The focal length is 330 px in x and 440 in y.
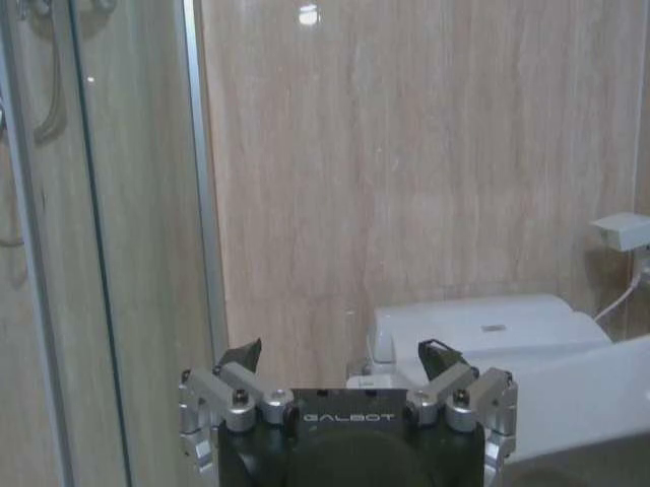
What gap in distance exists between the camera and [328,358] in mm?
864

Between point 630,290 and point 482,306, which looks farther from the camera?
point 630,290

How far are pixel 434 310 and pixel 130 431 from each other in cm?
57.6

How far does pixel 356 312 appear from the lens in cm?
85.3

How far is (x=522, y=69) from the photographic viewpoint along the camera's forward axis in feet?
2.559

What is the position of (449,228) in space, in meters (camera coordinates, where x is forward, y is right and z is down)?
(0.828, 0.305, -0.040)

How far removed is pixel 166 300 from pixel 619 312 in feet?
3.564

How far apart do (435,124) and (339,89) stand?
239 mm

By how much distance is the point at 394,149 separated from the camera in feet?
2.637

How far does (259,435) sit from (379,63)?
77.5 cm

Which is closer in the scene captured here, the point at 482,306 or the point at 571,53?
the point at 482,306

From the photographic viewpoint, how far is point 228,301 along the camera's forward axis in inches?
33.69

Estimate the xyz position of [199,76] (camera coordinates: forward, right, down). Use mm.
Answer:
(762, -295, -301)

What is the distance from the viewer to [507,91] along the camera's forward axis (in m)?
0.786

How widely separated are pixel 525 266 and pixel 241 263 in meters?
0.724

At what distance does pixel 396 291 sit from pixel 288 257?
282mm

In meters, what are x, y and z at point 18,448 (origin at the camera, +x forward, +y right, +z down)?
(0.880, -0.814, 0.393)

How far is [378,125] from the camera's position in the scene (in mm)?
798

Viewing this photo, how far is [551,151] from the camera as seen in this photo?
80.3 centimetres

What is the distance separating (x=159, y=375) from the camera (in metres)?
0.650
